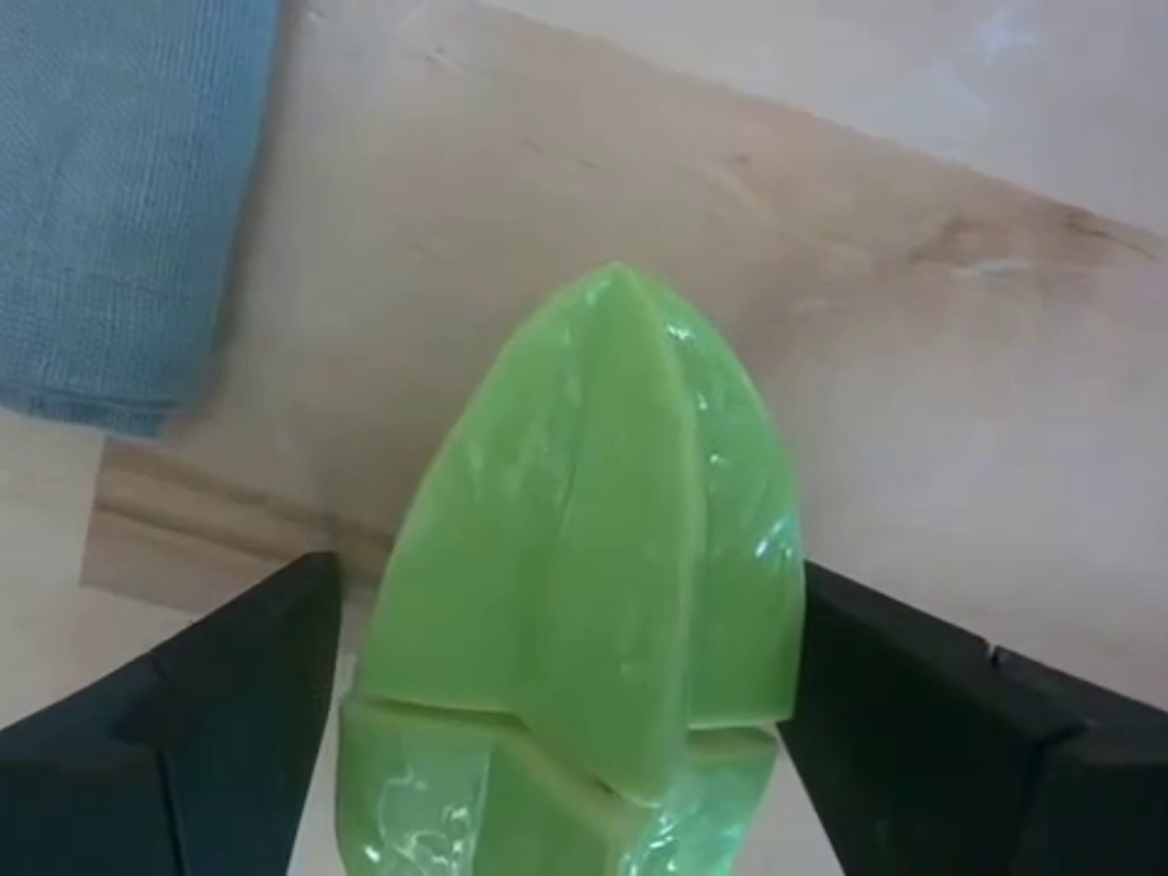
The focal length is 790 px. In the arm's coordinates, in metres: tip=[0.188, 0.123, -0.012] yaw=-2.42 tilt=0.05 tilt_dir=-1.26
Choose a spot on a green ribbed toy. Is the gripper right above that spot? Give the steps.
Green ribbed toy: at (587, 536)
Where the gripper would land: (545, 575)
Offset right in the image ≈ 0.001 m
Offset up in the image ≈ 0.019 m
Image right, in the arm's axes = (cos(yaw), sin(yaw)) = (cos(-2.42), sin(-2.42)) = (-0.751, -0.661)
Image up, in the arm's axes = (-sin(yaw), cos(yaw)) = (0.661, -0.751)
Move = offset right * image right + offset up * image up = 0.001 * (-0.751, -0.661) + 0.019 * (0.661, -0.751) = (0.012, -0.015) m
Goal = tip + move = (0.188, 0.123) + (0.012, -0.015) = (0.200, 0.108) m
Length of the move = sqrt(0.012^2 + (-0.015)^2) = 0.019 m
Lined up (within 0.02 m)? 0.019 < 0.02, so yes
